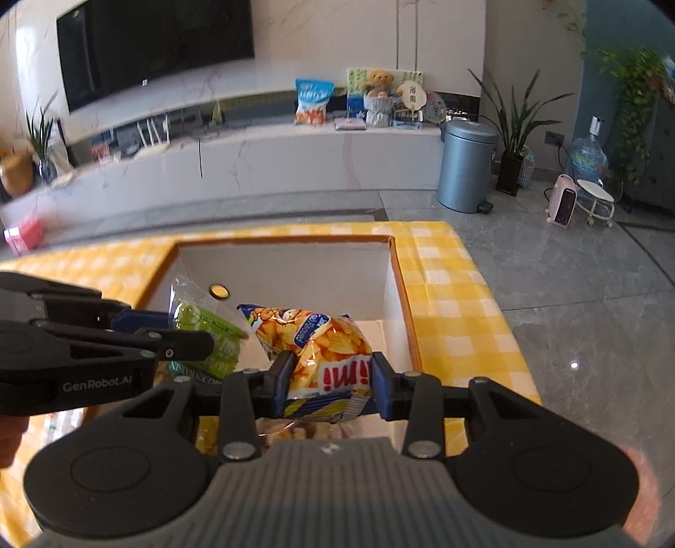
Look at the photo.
farther from viewpoint the spot at pixel (175, 93) vs the spot at pixel (584, 298)	The spot at pixel (175, 93).
distance from camera to the spot at pixel (422, 41)	116.9 cm.
farther target (the spot at pixel (323, 278), the spot at pixel (530, 320))	The spot at pixel (530, 320).
